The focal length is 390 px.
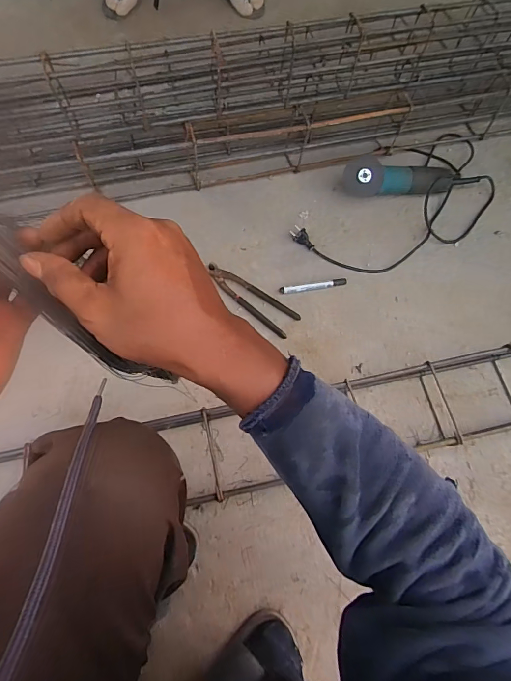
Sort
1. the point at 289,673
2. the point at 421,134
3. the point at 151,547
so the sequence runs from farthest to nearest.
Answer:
1. the point at 421,134
2. the point at 289,673
3. the point at 151,547

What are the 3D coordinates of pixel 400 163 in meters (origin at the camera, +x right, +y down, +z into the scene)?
(0.371, -0.457, 0.940)

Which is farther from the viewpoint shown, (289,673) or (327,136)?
(327,136)

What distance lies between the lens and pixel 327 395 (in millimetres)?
272

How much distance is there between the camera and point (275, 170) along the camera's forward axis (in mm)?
914

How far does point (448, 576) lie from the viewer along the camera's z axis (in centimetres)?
25.6

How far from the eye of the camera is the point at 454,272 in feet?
2.774

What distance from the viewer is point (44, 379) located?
714 millimetres

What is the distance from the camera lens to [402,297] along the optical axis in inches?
32.15

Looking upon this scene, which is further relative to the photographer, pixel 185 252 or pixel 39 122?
pixel 39 122

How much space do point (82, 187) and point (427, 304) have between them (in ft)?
2.539

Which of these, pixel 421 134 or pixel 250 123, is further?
pixel 421 134

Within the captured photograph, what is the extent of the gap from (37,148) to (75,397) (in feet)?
1.697

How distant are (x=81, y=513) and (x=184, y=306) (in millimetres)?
166

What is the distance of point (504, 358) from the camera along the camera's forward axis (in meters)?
0.751

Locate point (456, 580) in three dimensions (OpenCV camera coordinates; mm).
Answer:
(123, 144, 254)

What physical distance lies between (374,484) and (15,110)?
0.868m

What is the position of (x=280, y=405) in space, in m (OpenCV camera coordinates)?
(0.016, 0.039, 0.250)

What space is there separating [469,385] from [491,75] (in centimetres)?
78.2

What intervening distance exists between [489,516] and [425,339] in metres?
0.321

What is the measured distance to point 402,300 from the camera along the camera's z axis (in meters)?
0.815

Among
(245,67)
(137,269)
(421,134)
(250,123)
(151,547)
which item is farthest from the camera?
(421,134)

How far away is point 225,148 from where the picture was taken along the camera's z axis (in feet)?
2.973
